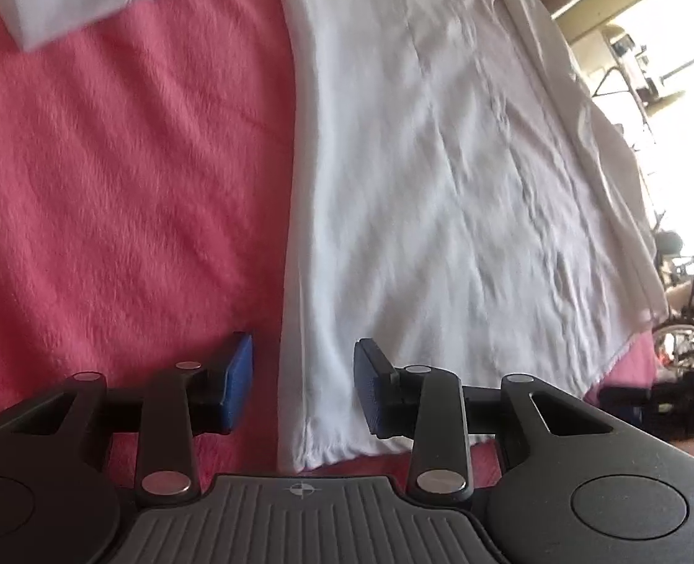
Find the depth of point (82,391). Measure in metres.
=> About 0.083 m.
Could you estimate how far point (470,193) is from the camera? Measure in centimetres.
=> Somewhere near 24.0 cm.
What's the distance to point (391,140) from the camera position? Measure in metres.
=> 0.202 m or so.
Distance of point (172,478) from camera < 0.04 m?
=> No
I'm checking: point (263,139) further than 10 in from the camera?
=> No
